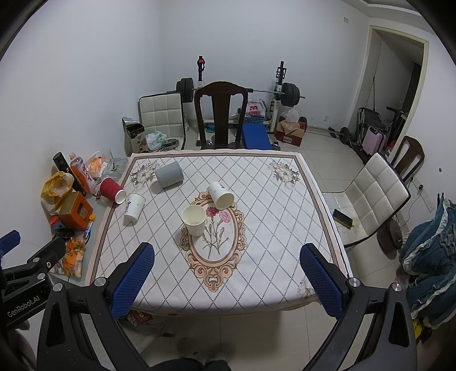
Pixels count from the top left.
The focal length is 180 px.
Would you mind estimating how wide the white cup at pixel (220, 195) is?
1: 11.5 centimetres
2: 6.6 centimetres
Answer: 2
How far does the camera sit from the red cup at pixel (112, 189)?
1: 16.0 centimetres
2: 30.9 centimetres
3: 115.7 centimetres
4: 59.8 centimetres
Answer: 4
Can I get the width of the cream cup at pixel (195, 220)?
1: 3.8 centimetres
2: 7.1 centimetres
Answer: 2
What distance is there between the patterned cloth at pixel (270, 243) and the red cup at pixel (112, 189)?
1: 238.3 centimetres
2: 63.3 centimetres
3: 153.2 centimetres
4: 98.5 centimetres
Answer: 2
So how long's the white cup at pixel (220, 195)?
1: 10.6 centimetres
2: 5.0 centimetres
Answer: 1
Based on this photo, what's the distance between the cream cup at pixel (195, 220) and the grey cup at pixel (170, 174)?
1: 43.3 centimetres
2: 24.1 centimetres
Answer: 2
